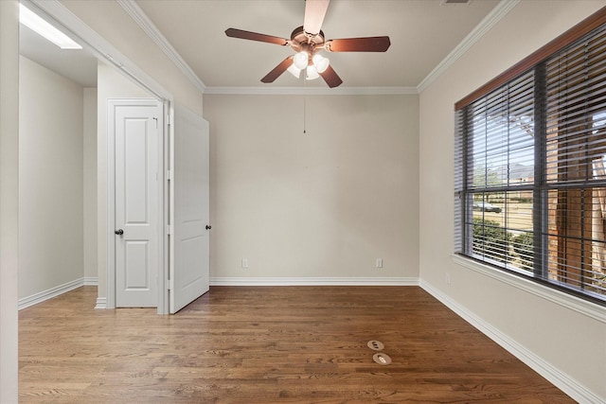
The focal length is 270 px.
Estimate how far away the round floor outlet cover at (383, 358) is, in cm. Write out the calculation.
Opposite edges: (372, 355), (391, 362)
Physical size ~ 15.4 cm
Apparent size = sqrt((391 - 372)**2 + (362 - 355)**2) = 20 px
Depth = focal length * physical size / apparent size = 270 * 15.4 / 20 = 207.9 cm
